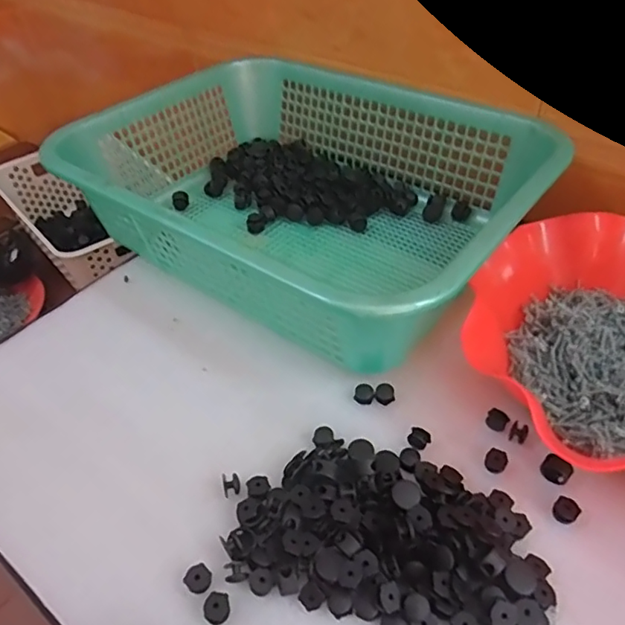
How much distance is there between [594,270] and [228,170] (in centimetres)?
38.0

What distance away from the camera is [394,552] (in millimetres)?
297

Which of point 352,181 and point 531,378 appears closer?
point 531,378

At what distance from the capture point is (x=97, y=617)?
0.291m

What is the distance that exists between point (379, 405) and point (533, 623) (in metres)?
0.156

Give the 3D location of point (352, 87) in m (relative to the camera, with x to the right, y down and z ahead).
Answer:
(0.042, -0.235, 0.567)

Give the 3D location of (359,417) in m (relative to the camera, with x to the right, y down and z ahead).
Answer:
(0.032, 0.072, 0.372)

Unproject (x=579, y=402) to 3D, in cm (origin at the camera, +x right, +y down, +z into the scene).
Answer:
(17.1, 5.8, 34.9)

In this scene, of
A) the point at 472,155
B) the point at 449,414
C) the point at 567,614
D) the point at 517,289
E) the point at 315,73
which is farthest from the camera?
the point at 315,73

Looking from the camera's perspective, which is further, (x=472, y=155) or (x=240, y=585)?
(x=472, y=155)

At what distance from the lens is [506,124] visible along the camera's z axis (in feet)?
1.588

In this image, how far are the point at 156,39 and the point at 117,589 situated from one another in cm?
155.4

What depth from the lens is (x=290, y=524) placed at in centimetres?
30.6

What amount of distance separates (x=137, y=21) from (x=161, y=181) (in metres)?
1.156

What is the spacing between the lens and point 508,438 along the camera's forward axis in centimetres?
35.4

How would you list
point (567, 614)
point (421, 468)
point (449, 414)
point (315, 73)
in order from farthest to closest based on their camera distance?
point (315, 73) > point (449, 414) > point (421, 468) > point (567, 614)

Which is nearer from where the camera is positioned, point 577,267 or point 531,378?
point 531,378

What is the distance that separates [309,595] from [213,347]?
0.671 feet

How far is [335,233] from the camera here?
1.697 ft

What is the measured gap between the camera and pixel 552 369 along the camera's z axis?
368 mm

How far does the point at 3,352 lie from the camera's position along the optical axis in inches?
16.93

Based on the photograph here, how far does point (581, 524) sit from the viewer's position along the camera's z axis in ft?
1.031

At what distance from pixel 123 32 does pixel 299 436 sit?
4.866 feet
